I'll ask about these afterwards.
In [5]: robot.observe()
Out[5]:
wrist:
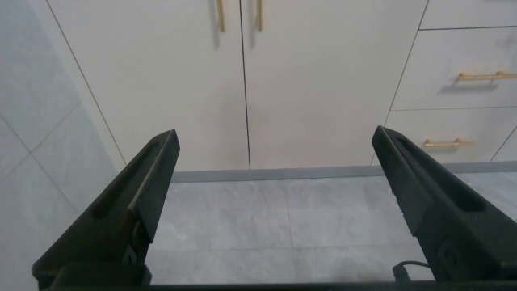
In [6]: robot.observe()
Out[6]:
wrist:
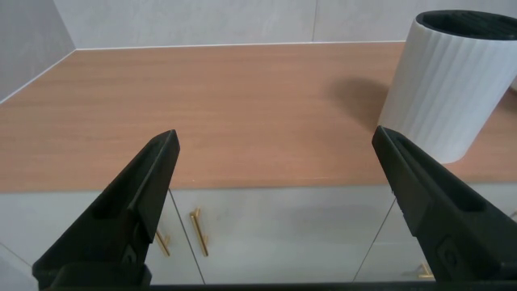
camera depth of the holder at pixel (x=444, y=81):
356 millimetres
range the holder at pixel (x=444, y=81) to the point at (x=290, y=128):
253 millimetres
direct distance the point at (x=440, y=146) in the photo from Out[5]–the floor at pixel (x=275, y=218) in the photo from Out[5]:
604 millimetres
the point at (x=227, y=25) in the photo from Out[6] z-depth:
833 millimetres
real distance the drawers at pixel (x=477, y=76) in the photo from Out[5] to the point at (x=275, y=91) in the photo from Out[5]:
554 millimetres
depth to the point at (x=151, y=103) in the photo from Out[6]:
590 millimetres
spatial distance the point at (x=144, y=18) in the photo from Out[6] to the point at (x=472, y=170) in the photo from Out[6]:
914 millimetres
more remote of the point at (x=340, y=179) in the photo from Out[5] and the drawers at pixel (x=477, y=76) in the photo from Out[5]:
the point at (x=340, y=179) in the photo from Out[5]
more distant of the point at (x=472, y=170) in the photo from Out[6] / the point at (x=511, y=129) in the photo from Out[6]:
the point at (x=511, y=129) in the photo from Out[6]
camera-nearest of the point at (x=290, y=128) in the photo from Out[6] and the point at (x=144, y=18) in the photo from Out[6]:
the point at (x=290, y=128) in the photo from Out[6]
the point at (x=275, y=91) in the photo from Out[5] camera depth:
712 millimetres
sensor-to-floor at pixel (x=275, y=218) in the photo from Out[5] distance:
887 millimetres
